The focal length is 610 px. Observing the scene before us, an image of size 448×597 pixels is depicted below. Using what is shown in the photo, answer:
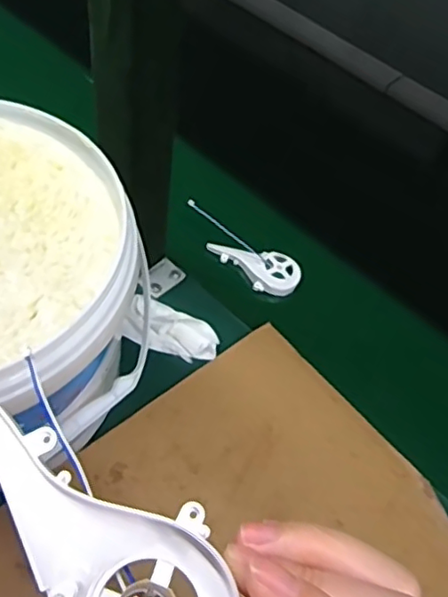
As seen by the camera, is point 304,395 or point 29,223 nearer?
point 29,223

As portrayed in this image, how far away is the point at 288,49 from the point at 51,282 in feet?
2.60

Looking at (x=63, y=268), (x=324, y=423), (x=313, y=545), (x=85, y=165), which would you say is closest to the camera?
(x=313, y=545)

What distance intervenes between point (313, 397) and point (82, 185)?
0.850 ft

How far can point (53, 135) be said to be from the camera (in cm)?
41.2

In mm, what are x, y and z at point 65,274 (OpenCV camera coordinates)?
(-97, -15, 364)

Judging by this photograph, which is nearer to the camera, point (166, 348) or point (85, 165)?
point (85, 165)

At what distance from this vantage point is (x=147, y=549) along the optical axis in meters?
0.17

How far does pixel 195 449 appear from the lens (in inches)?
18.58

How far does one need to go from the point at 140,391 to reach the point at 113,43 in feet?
0.87

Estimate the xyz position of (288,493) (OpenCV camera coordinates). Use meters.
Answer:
(0.048, 0.148, 0.462)

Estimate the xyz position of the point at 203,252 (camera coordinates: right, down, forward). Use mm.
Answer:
(-22, -46, 609)

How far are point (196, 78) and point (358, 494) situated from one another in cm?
80.1

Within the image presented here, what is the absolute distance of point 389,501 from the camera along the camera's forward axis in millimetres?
471

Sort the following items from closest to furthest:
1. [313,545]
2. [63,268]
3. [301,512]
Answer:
[313,545], [63,268], [301,512]

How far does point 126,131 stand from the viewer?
428 millimetres

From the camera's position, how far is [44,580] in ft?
0.51

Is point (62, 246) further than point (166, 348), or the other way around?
point (166, 348)

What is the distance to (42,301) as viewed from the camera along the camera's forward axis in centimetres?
34.8

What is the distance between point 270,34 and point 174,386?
2.328 ft

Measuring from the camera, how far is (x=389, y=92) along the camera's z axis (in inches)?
32.17

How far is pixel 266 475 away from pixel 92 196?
24.6 centimetres

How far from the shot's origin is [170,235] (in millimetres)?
607
